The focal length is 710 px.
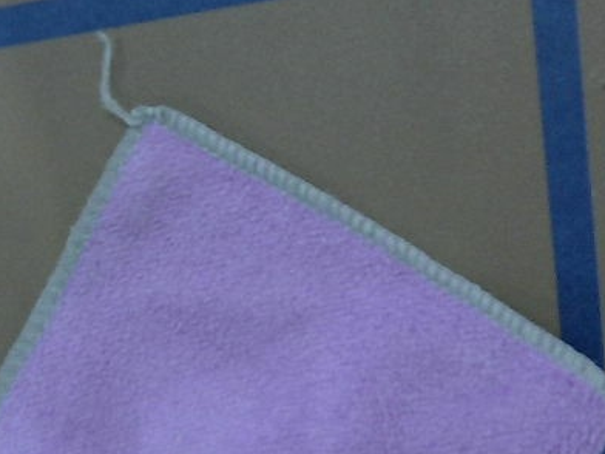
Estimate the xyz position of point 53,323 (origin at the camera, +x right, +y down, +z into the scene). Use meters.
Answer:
(-0.068, 0.026, 0.193)

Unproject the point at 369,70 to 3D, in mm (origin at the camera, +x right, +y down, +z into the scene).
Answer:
(17, -39, 180)

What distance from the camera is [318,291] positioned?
182 millimetres

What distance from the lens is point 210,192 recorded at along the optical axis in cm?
18.5

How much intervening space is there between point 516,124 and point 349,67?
4.3 centimetres

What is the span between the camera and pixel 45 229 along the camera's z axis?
0.195m

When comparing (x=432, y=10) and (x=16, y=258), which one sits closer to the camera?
(x=432, y=10)

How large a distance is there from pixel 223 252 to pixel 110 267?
0.102 feet

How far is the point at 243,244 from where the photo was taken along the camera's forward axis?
7.30 inches

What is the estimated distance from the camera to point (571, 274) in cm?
17.9

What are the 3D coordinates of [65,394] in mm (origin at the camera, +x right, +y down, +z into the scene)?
(-65, 46, 192)

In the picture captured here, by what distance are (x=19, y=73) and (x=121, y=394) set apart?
9.0cm

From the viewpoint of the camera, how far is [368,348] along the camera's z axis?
177mm

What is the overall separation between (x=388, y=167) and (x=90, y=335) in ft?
0.299

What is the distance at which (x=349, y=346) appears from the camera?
0.178m

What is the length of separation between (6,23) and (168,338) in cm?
9.3

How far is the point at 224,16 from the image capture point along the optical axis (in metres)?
0.183

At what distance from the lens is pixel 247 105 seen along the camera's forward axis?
18.4cm

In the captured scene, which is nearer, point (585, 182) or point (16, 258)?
point (585, 182)
